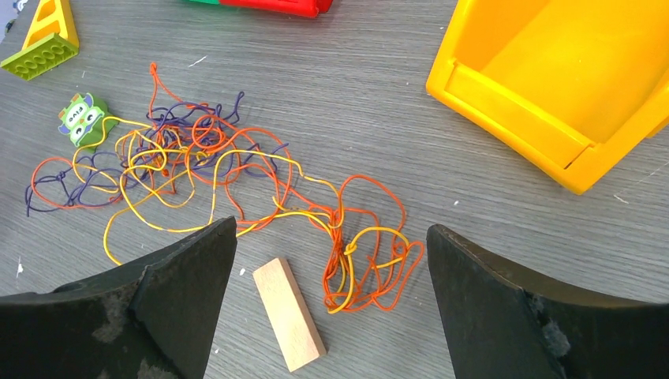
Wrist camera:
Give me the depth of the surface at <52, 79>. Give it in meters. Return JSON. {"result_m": 0.46}
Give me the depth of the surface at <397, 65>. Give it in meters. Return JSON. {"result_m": 0.29}
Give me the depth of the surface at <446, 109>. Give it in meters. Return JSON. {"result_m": 0.26}
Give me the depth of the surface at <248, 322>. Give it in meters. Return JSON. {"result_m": 0.26}
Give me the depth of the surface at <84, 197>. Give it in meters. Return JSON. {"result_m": 0.36}
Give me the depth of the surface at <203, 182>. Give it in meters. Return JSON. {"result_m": 0.32}
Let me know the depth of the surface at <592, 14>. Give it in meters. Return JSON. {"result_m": 0.24}
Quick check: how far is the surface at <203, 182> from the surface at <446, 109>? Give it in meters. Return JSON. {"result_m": 0.22}
